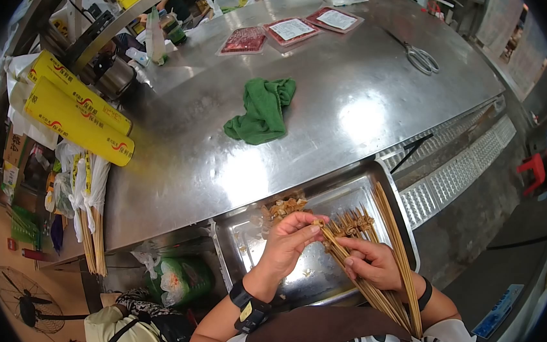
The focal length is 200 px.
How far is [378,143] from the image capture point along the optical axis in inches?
13.09

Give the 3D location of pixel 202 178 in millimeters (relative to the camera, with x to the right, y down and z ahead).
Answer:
(-142, 15, 382)

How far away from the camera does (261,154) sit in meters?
0.37

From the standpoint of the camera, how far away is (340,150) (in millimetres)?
344

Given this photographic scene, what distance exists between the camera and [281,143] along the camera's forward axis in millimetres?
375

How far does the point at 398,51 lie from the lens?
40.3 cm

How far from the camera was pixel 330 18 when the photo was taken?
47.7 centimetres

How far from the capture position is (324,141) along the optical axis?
1.170 feet

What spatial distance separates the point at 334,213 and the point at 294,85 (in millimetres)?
288

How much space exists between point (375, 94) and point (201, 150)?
0.40 m

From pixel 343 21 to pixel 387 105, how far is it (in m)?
0.36

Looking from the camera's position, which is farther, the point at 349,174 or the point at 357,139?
the point at 349,174

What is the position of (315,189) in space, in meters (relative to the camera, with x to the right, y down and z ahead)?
(0.091, 0.041, 0.423)

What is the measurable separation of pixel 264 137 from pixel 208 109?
0.18 metres

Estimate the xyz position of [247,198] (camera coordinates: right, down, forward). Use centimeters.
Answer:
(-4.6, 4.8, 35.1)

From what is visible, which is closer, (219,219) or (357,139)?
(357,139)

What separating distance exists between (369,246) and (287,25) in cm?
61.5

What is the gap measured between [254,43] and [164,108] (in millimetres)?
323

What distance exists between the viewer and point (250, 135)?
37.6 cm

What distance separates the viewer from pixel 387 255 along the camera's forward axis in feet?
0.76
